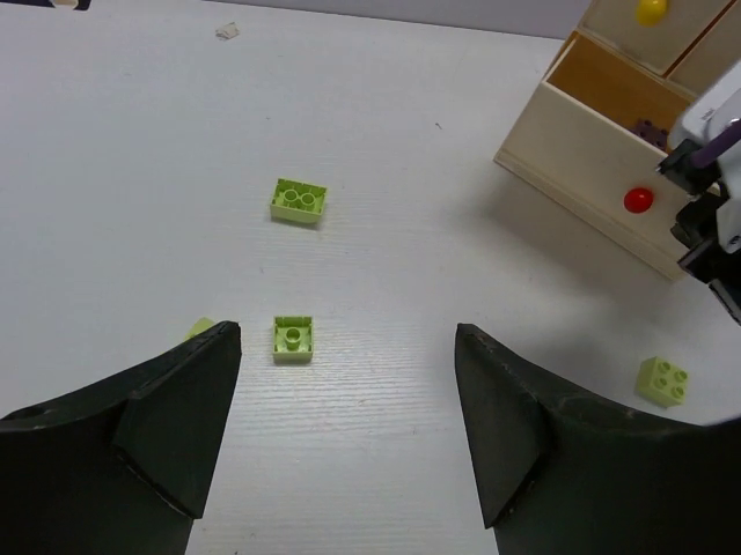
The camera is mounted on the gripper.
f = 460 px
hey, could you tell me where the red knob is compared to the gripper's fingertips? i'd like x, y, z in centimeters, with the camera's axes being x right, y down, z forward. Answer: (20.9, -7.7, 18.0)
